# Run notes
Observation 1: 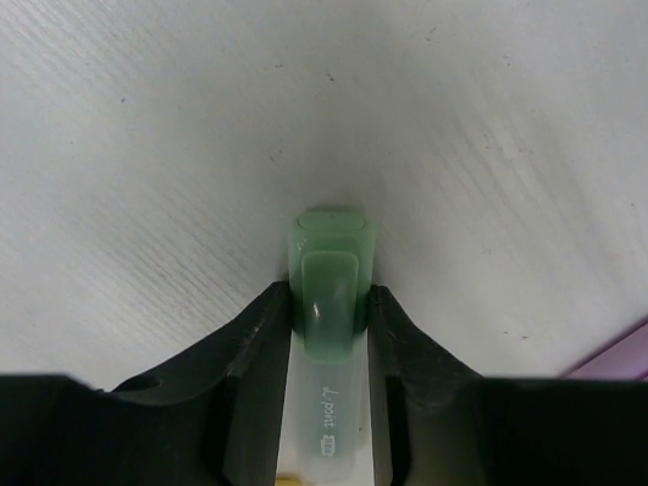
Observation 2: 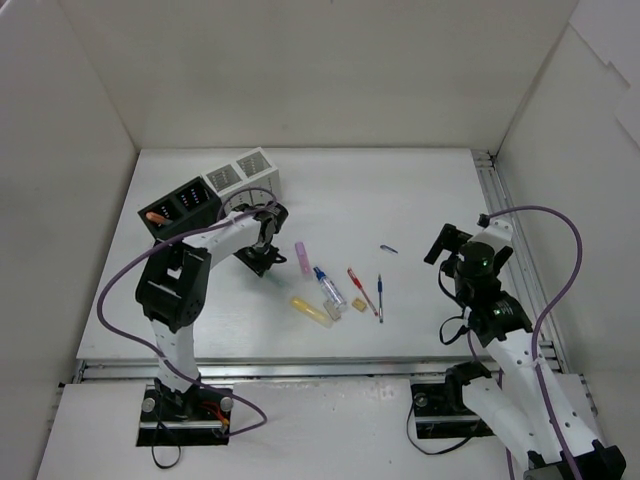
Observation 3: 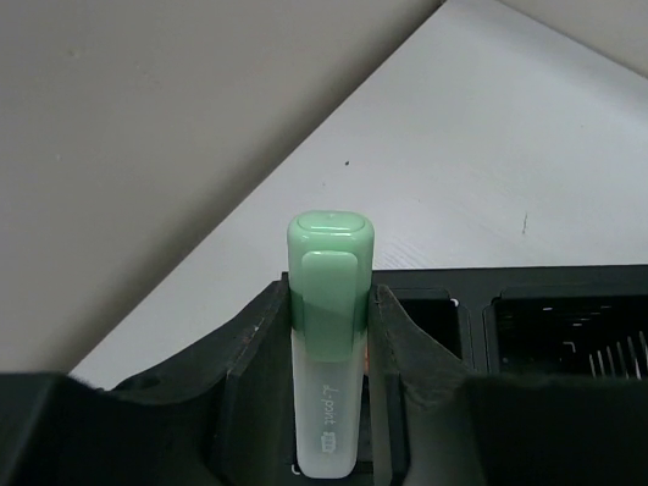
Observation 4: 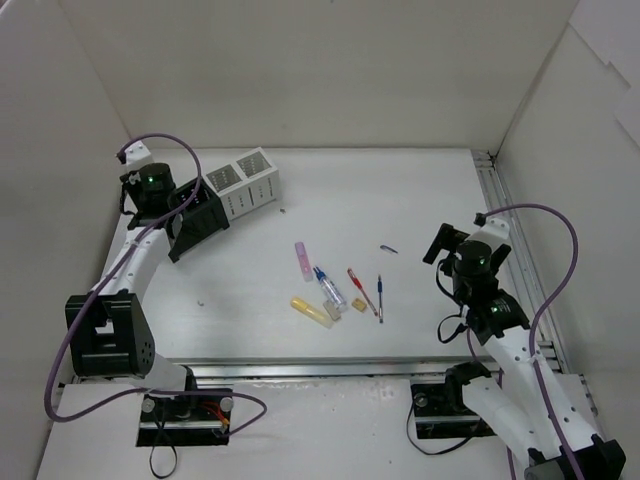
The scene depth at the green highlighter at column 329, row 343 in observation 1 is 14.0 centimetres.
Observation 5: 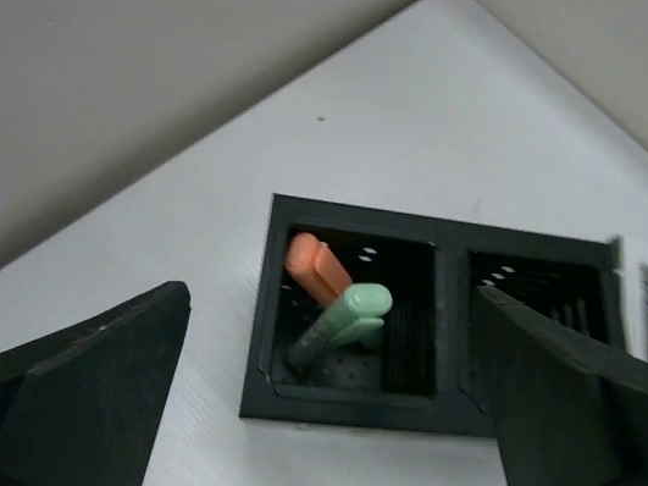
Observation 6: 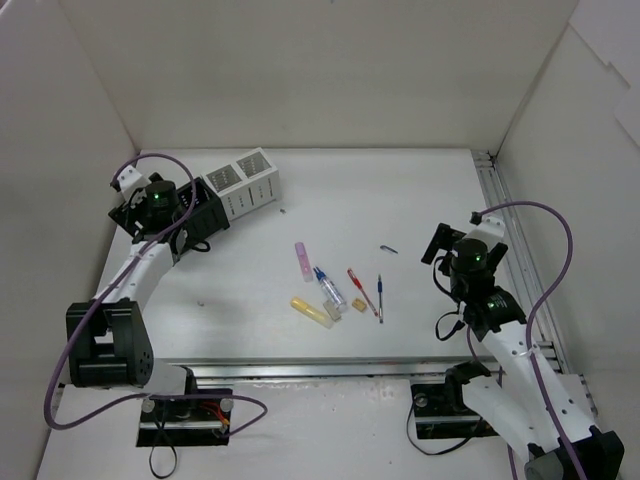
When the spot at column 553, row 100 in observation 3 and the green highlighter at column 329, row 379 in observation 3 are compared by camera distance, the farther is the spot at column 553, row 100 in observation 3.
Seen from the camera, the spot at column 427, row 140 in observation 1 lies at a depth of 12.2 centimetres.
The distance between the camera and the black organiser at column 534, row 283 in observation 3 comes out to 22.1 centimetres.
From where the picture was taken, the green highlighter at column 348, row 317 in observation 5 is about 21.3 centimetres away.
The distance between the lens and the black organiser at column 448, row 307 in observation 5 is 22.9 centimetres.
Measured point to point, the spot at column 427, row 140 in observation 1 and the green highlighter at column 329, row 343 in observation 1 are 6.4 centimetres apart.
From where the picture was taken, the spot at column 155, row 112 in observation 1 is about 12.0 centimetres away.
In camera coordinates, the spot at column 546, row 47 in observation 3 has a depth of 43.6 centimetres.
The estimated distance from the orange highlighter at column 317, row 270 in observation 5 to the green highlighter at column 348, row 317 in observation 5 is 2.9 centimetres.
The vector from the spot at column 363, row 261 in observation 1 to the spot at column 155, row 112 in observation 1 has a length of 6.5 centimetres.
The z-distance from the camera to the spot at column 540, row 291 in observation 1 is 14.9 centimetres.
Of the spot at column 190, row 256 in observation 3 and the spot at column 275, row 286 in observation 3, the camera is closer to the spot at column 275, row 286 in observation 3.
